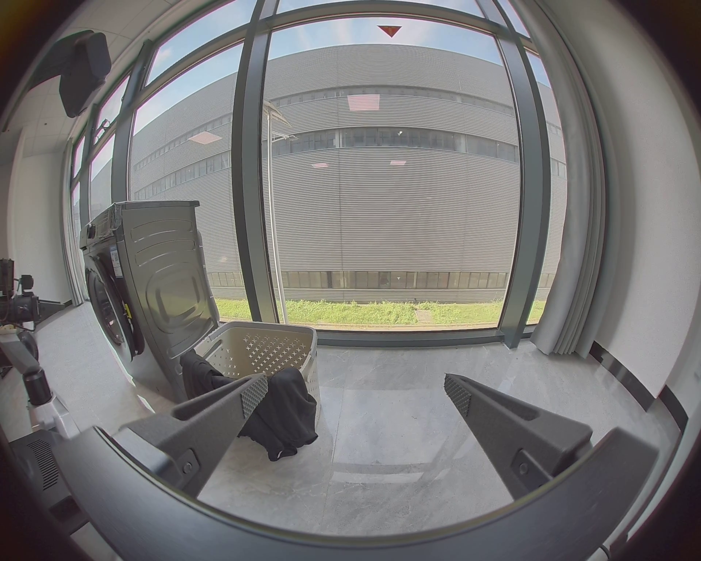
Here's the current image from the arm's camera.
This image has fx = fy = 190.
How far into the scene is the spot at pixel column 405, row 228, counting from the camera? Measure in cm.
91.4 centimetres
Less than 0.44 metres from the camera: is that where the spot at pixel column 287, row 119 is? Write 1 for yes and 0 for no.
0
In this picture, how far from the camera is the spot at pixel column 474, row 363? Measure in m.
0.846 metres
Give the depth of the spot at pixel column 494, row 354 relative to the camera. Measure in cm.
88.6 centimetres
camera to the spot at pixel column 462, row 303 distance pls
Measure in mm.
1015 millimetres
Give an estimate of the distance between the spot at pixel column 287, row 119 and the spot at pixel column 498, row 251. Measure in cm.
133.5 centimetres
